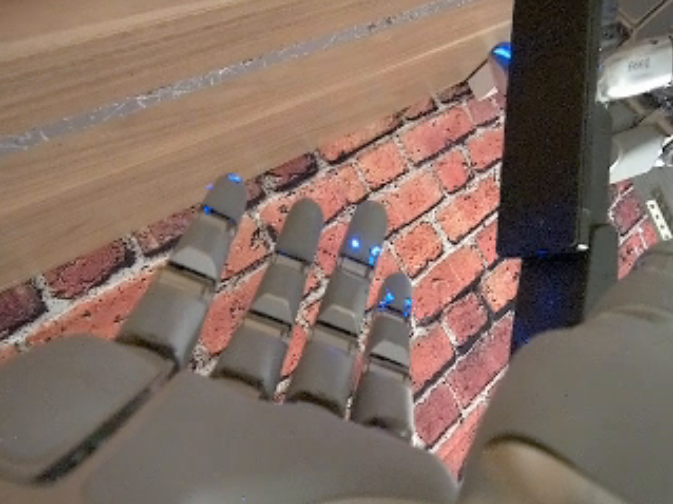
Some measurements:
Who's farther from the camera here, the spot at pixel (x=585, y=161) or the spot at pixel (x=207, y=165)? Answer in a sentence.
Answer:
When the spot at pixel (x=585, y=161) and the spot at pixel (x=207, y=165) are compared by camera distance, the farther is the spot at pixel (x=207, y=165).
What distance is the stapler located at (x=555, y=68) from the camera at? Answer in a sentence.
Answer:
Seen from the camera, the stapler located at (x=555, y=68) lies at a depth of 17.5 cm.
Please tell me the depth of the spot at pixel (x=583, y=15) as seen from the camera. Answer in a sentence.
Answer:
The z-distance from the camera to the spot at pixel (x=583, y=15) is 17.2 cm.
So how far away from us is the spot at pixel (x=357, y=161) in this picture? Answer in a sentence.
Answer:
In this image, the depth of the spot at pixel (x=357, y=161) is roughly 75.3 cm.
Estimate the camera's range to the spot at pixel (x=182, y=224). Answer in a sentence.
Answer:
The spot at pixel (x=182, y=224) has a depth from the camera of 60.9 cm.
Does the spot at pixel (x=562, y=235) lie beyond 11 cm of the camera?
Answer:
Yes
